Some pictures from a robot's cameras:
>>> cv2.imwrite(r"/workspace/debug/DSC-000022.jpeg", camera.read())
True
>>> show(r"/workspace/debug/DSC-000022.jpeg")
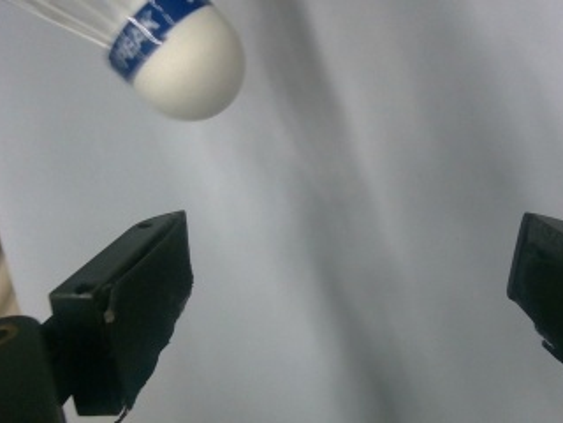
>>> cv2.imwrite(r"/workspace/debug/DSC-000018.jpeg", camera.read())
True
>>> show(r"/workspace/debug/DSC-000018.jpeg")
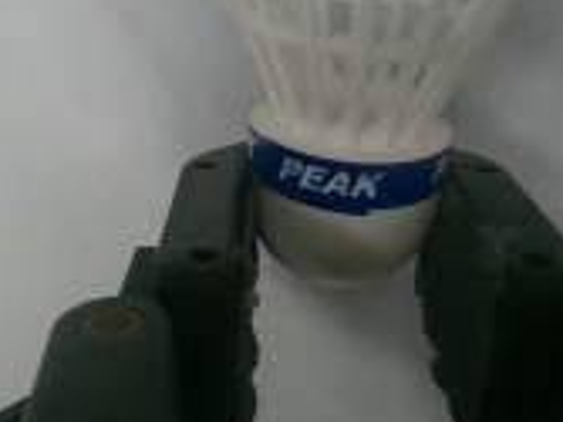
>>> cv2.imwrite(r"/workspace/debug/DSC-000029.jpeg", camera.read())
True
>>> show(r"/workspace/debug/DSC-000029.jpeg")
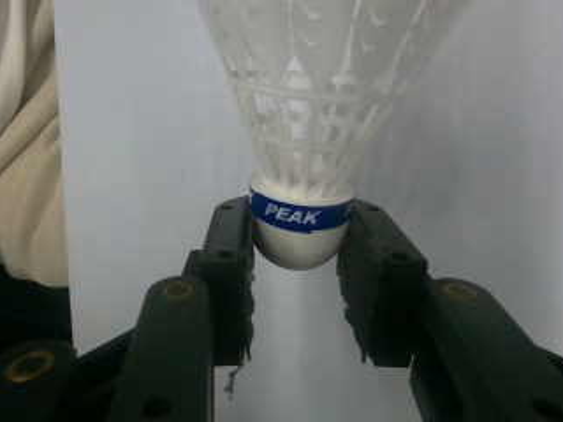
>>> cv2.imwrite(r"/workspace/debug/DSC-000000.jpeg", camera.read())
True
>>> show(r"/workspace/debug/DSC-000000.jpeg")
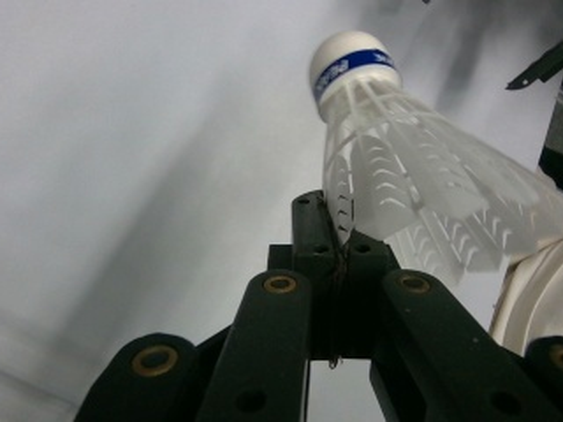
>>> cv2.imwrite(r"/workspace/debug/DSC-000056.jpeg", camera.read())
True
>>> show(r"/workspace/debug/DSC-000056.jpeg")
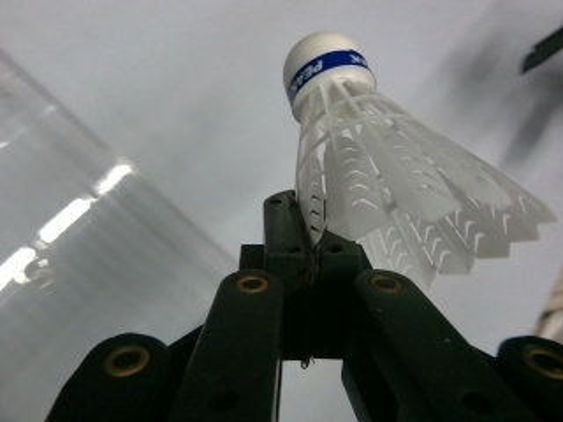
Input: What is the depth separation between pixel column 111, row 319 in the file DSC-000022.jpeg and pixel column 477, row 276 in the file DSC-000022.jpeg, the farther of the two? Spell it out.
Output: Nine centimetres.
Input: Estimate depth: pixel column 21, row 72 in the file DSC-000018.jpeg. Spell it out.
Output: Twelve centimetres.
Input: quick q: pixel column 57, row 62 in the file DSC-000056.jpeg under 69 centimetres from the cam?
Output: Yes.
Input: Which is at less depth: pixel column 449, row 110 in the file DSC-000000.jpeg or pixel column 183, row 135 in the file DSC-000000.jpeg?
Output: Pixel column 183, row 135 in the file DSC-000000.jpeg.
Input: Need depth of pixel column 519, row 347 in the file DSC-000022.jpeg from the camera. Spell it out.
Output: Sixteen centimetres.
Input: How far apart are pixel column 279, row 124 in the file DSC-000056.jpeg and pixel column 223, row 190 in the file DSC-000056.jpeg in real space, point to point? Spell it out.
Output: Eight centimetres.
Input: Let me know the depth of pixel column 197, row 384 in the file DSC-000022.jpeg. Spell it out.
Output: Seventeen centimetres.
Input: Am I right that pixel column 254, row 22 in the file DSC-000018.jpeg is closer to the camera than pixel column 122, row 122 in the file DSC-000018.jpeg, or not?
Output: Yes.
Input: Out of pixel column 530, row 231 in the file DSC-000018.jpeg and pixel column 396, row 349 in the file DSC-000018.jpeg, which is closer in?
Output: Pixel column 530, row 231 in the file DSC-000018.jpeg.
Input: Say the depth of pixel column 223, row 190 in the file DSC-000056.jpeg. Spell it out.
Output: Twenty-nine centimetres.
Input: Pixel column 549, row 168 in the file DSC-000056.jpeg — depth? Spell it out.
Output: Thirty-nine centimetres.
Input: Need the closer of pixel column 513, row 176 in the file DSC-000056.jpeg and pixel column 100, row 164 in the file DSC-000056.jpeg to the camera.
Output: Pixel column 100, row 164 in the file DSC-000056.jpeg.
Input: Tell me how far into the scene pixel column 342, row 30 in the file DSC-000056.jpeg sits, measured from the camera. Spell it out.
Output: Thirty-six centimetres.
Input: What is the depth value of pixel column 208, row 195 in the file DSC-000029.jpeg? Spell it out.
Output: Seventeen centimetres.
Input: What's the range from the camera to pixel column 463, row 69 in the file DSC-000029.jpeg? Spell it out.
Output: Sixteen centimetres.
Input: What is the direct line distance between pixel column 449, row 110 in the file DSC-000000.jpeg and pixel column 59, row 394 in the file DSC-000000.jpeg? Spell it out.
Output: Thirty-two centimetres.
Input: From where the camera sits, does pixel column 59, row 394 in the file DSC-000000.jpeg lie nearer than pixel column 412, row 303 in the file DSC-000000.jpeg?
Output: No.
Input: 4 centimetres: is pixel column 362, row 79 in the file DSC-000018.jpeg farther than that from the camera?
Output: Yes.
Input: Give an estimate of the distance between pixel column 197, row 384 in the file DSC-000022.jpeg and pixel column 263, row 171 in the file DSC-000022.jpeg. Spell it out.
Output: Ten centimetres.
